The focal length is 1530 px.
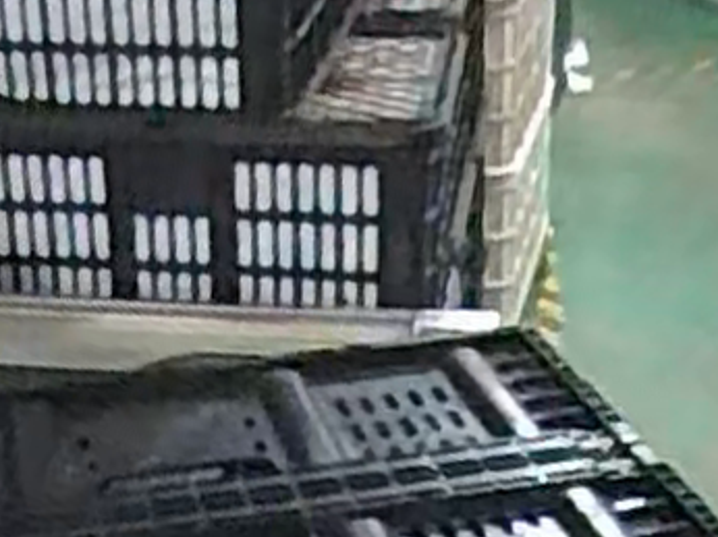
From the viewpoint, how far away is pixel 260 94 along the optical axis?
1.44 metres

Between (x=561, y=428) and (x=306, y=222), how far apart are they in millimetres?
459

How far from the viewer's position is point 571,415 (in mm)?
1079

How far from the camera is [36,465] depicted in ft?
3.46

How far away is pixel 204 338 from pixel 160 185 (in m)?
0.22

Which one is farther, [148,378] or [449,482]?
[148,378]

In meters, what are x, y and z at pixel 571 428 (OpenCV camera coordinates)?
(0.142, 0.107, 1.061)

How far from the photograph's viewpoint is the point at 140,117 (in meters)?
1.43

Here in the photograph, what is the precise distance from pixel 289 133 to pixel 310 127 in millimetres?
21

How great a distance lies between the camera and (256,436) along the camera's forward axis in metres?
1.07

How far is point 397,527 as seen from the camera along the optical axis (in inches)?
37.59

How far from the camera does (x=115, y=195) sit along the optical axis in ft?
4.83

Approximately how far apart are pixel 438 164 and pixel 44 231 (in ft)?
1.31

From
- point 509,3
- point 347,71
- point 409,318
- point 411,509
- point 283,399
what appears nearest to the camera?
point 411,509

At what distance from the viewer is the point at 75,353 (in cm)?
132.9

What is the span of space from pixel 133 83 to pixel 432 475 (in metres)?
0.56

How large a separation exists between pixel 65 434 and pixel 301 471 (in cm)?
18.9

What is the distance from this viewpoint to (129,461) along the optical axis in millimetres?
1068

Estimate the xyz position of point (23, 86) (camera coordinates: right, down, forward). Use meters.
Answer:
(-0.320, -0.174, 1.440)

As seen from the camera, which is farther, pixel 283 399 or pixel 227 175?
pixel 227 175

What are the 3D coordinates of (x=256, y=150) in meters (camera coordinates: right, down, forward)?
(-0.095, -0.110, 1.421)

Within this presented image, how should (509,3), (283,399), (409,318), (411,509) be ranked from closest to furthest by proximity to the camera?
(411,509) → (283,399) → (409,318) → (509,3)

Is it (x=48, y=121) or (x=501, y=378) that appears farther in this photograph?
(x=48, y=121)
